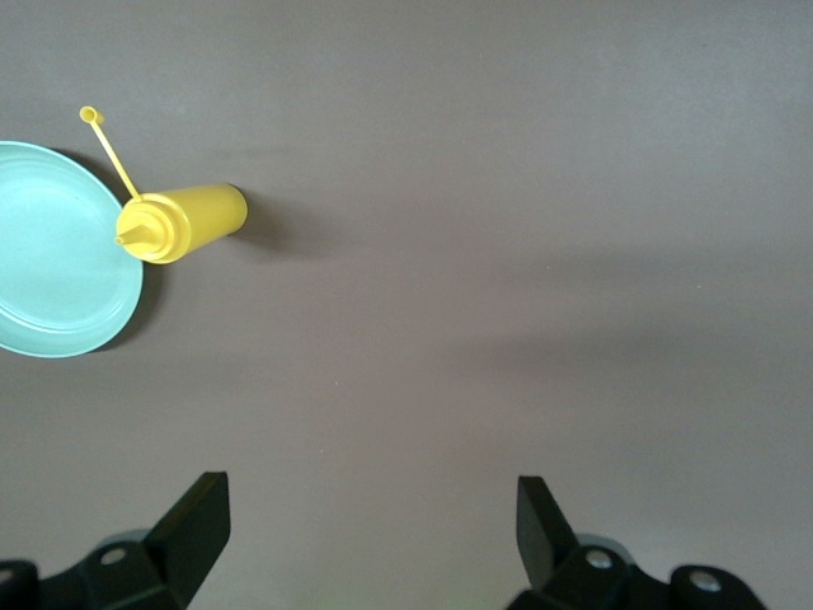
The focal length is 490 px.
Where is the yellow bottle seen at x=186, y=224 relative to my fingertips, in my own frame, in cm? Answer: left by 14.0 cm, then up by 9.6 cm, then forward by 18.4 cm
